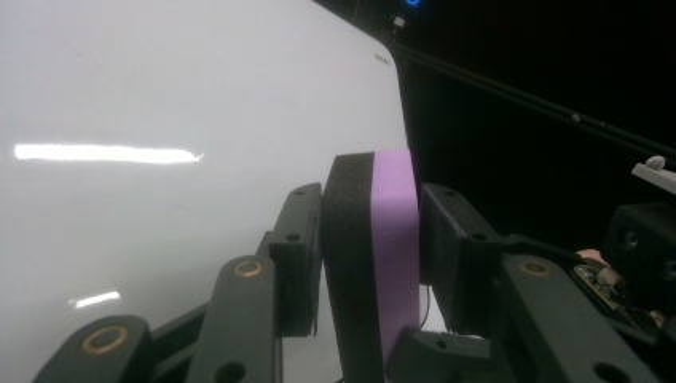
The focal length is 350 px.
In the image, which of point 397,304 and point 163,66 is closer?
point 397,304

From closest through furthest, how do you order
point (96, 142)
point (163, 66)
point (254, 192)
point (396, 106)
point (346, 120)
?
point (96, 142), point (163, 66), point (254, 192), point (346, 120), point (396, 106)

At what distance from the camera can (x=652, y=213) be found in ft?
0.52

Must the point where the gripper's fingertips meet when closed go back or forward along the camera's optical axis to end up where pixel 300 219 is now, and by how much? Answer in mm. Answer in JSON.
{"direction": "back", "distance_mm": 27}

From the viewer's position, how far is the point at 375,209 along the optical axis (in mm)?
87

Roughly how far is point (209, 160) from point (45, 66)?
0.08m

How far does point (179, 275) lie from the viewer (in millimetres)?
167

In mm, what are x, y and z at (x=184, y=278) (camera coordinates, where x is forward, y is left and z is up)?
(168, 75, -42)

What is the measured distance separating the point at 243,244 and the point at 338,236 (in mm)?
121

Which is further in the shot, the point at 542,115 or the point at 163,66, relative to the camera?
the point at 542,115

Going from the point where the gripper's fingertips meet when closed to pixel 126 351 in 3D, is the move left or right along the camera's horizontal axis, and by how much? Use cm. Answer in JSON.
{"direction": "left", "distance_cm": 4.2}

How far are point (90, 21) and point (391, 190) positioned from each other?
0.16 metres

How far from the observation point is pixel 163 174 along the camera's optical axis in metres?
0.17

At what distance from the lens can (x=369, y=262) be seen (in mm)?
90

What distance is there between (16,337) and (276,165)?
14.4 centimetres

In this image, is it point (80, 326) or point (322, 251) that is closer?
point (322, 251)

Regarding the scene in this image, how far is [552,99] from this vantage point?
0.86 m

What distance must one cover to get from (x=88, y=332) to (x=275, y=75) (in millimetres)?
208

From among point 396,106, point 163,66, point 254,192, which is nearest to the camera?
point 163,66

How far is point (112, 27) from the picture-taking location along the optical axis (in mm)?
162

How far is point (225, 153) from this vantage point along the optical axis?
0.649 feet

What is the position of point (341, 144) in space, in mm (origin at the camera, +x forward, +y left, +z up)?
(282, -3, 38)

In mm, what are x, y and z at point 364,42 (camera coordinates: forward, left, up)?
(341, -26, 148)

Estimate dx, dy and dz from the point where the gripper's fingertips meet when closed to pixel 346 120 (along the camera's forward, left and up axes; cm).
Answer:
(17.9, 0.2, 6.7)

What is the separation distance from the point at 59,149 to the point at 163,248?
59mm

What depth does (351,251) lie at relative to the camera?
0.09 m

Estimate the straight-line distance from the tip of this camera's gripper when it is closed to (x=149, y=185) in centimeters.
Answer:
11.1
